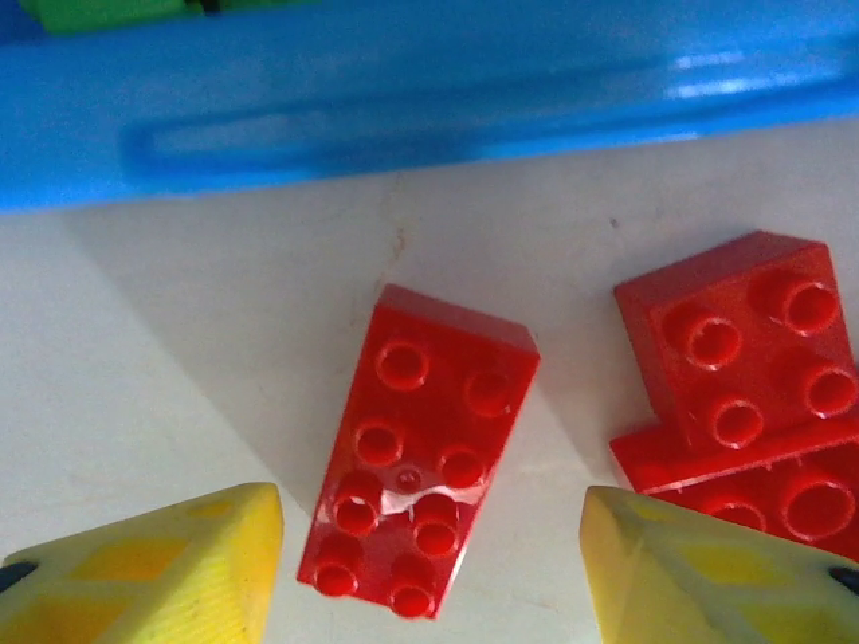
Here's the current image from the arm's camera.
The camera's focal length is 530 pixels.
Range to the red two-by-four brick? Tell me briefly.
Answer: Maybe 3.9 inches.
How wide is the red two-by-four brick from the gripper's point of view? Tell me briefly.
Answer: My estimate is 1.2 inches.
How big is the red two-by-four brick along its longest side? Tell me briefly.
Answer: 2.5 inches.
